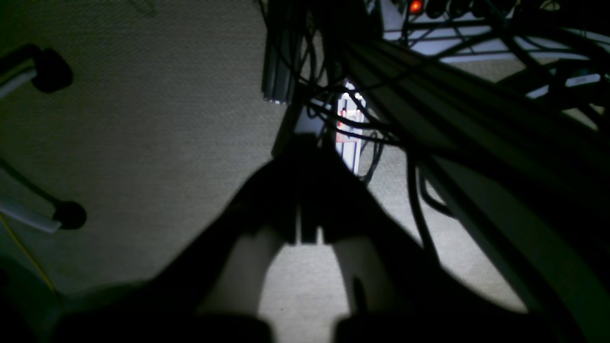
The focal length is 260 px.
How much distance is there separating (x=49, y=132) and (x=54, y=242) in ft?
1.466

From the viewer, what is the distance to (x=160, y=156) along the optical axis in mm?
713

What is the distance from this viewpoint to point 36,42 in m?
0.557

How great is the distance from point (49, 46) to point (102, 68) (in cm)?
11.2

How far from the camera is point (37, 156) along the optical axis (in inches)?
27.64

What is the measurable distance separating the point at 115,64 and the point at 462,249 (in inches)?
44.80

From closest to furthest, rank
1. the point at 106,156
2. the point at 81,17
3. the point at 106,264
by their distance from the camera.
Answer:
the point at 81,17 → the point at 106,156 → the point at 106,264

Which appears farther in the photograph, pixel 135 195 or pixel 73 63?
pixel 135 195

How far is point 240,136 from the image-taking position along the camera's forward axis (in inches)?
27.04

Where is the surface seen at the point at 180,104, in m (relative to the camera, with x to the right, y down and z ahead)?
(-0.319, -0.174, 0.638)

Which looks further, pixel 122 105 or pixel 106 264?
pixel 106 264

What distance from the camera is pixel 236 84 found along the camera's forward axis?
616 millimetres

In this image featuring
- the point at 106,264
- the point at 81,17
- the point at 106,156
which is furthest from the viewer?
the point at 106,264

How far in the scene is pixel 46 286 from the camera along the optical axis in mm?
995

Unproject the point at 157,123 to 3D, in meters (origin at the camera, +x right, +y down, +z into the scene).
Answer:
(-0.392, -0.130, 0.662)

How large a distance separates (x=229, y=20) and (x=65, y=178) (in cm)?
66.5

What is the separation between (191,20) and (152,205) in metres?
0.547

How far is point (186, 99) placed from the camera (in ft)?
2.075

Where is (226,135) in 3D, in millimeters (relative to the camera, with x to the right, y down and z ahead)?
(-222, -104, 684)

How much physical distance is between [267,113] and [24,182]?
0.757m

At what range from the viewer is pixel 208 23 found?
1.800 ft

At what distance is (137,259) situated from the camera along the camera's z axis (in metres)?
0.928
